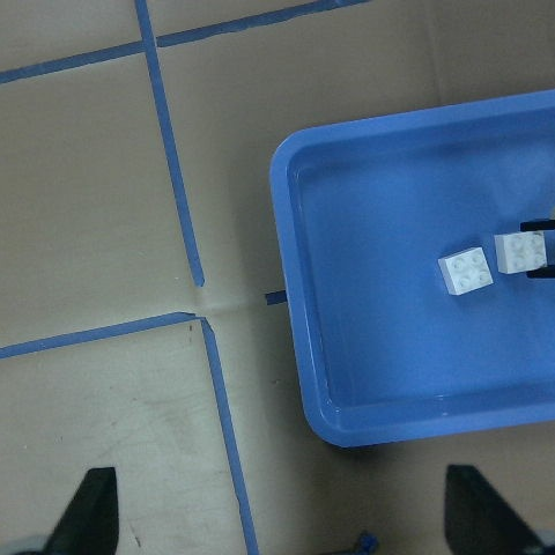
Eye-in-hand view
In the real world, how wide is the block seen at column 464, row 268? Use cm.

3.6 centimetres.

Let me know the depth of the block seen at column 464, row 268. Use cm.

44.5 centimetres.

